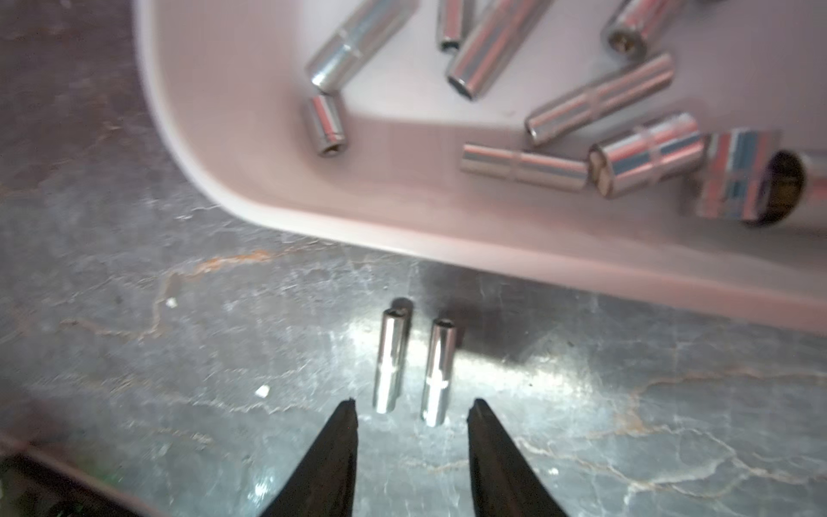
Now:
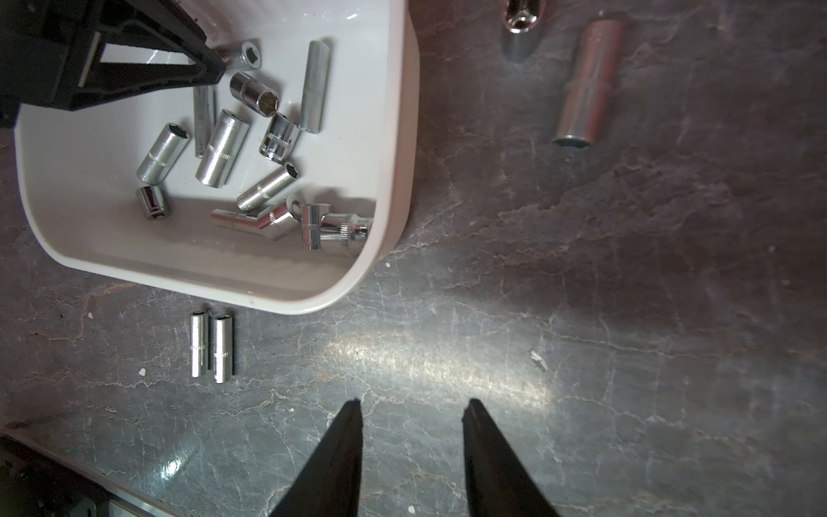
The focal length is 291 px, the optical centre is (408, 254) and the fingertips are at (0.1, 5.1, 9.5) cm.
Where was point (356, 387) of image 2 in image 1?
[701, 450]
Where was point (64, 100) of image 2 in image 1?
out of view
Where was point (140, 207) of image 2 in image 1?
[305, 131]
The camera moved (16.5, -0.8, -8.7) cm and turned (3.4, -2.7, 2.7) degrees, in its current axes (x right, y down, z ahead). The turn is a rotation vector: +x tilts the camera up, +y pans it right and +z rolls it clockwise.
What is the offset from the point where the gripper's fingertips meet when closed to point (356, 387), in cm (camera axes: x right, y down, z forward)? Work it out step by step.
In image 1: (701, 450)
Lens distortion: small
Without the rotation = (701, 450) rotated by (-3.4, 2.7, -2.7) degrees = (754, 472)
Parallax in x = 754 - 356 = 398 px
Pixels from centre = 754 - 408 = 346 px
Depth = (focal length * move right - pixels from centre * move ahead) / parallax = (291 * 16.5 - 346 * (-8.7)) / 398 = (4801.5 - (-3010.2)) / 398 = 7811.7 / 398 = 19.6 cm
Right of the camera: about -3.5 cm
Down from the camera: about 8.4 cm
Offset = (right, down, depth) - fingertips = (-3.5, 8.4, 19.6) - (0.1, 5.1, 9.5) = (-3.6, 3.3, 10.1) cm
Is that point where the fingertips would close? no
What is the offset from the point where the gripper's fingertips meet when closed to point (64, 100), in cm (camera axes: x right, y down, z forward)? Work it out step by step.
In image 1: out of view, so can't triangulate
Depth: about 13.9 cm
Right of the camera: about -16.5 cm
Down from the camera: about -6.9 cm
Offset = (right, down, depth) - fingertips = (-16.5, -6.9, 13.9) - (0.1, 5.1, 9.5) = (-16.6, -12.0, 4.4) cm
Is that point where the fingertips would close? no
